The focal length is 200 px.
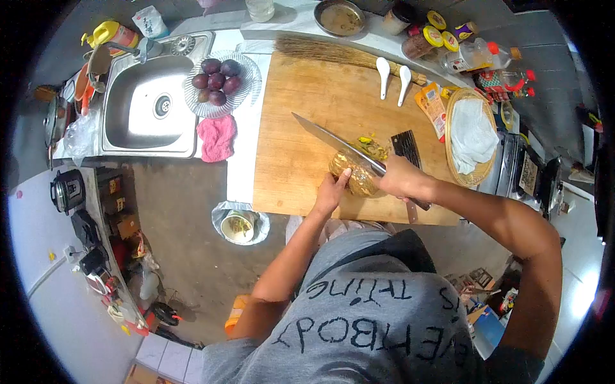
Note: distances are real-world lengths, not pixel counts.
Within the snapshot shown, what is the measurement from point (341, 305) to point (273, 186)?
0.398 metres

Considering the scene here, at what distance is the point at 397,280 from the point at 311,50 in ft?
1.719

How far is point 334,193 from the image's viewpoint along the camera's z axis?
0.400 m

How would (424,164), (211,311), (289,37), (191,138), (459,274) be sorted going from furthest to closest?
(459,274) > (211,311) > (424,164) > (191,138) > (289,37)

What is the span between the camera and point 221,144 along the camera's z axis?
49.6 centimetres

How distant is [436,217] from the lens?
1.988 ft

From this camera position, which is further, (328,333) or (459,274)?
(459,274)

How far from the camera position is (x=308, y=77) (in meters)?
0.451

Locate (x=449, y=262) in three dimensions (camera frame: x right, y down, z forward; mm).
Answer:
(1593, 796, 1735)

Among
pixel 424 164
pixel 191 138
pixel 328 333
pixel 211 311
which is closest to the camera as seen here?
pixel 328 333

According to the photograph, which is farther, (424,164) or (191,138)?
(424,164)

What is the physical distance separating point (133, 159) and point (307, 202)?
156.6 centimetres

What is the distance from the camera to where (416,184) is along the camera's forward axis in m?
0.251

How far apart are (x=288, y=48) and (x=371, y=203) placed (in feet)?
1.630

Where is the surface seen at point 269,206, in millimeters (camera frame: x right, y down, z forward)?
(-115, 40, 546)

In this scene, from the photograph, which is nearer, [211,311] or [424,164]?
[424,164]

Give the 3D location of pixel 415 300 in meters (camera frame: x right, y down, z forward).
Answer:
(0.106, 0.110, 0.157)

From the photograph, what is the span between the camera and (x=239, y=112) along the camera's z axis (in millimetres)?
486

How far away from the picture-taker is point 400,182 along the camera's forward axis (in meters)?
0.277

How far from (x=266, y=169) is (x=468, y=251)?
2397 mm

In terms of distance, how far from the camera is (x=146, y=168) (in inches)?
45.92

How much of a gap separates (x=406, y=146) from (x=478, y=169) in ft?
1.071

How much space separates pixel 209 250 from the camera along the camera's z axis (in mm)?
1410
